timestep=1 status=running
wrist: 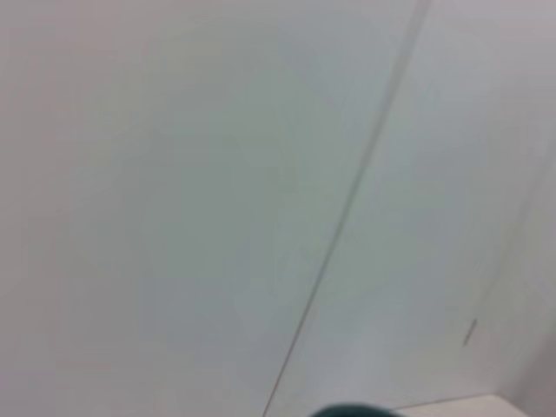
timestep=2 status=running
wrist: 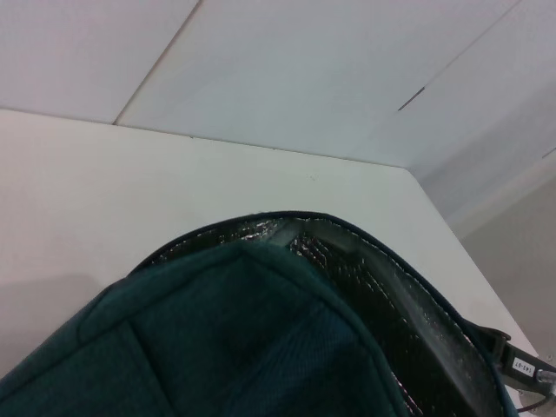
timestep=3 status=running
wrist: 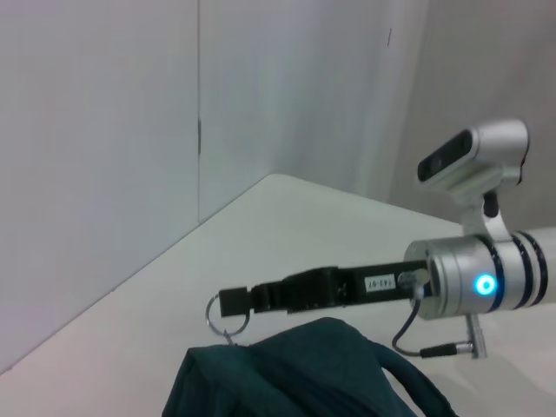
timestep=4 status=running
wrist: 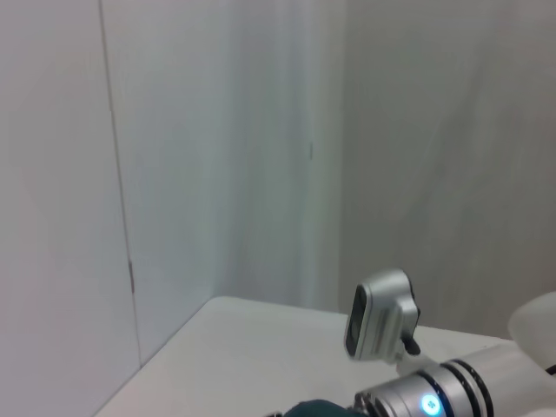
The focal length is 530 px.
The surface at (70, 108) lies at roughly 20.4 in from the camera.
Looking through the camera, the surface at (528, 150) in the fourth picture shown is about 60.4 in away.
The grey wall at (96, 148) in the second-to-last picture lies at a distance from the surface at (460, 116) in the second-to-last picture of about 51.7 in.
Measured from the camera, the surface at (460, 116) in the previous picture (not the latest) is 61.8 in away.
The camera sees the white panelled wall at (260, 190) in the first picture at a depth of 18.0 in.
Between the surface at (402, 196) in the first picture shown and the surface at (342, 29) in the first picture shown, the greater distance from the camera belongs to the surface at (402, 196) in the first picture shown.
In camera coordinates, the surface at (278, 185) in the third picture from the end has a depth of 24.1 in.
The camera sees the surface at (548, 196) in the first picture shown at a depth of 30.8 in.
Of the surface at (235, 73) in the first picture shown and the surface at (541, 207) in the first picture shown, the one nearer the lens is the surface at (235, 73) in the first picture shown.
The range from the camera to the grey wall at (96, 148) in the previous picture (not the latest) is 19.3 in.
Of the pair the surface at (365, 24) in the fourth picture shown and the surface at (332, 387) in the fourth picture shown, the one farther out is the surface at (365, 24) in the fourth picture shown.
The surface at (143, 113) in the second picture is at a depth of 18.9 in.
